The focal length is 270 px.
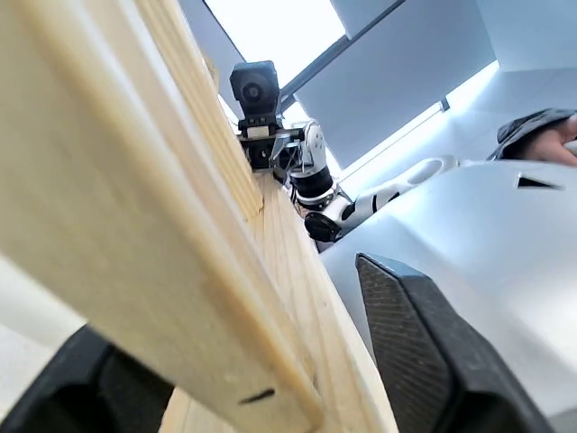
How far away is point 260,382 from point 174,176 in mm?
51

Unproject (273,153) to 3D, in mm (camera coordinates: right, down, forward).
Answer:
(-15, -82, 272)

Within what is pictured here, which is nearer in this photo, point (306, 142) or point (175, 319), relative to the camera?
point (175, 319)

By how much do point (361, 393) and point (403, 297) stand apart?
4.0 centimetres

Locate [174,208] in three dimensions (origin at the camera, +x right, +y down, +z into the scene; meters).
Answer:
(-0.020, -0.005, 0.047)

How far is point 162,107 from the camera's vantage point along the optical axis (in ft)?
0.177

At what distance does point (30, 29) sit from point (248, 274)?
52 mm

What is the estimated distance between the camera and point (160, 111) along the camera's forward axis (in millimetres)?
52

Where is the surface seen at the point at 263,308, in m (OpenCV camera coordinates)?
(-0.006, 0.017, 0.065)

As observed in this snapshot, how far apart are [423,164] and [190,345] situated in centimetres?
36.2

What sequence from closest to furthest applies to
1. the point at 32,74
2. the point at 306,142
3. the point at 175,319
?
the point at 32,74 < the point at 175,319 < the point at 306,142

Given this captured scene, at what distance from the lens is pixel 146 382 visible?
0.061 meters

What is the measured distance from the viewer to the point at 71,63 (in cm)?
3.5

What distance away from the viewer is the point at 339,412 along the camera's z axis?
8.3 cm

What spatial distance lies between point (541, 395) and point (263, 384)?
0.477 feet

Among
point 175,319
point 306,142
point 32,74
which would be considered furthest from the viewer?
point 306,142

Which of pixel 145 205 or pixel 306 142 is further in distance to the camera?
pixel 306 142

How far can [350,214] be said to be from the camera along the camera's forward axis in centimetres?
42.1

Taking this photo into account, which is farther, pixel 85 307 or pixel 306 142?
pixel 306 142

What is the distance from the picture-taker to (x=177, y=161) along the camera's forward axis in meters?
0.045

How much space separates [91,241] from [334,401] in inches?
3.14

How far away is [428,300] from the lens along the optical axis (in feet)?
0.211

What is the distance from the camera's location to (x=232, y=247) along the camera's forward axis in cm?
6.1
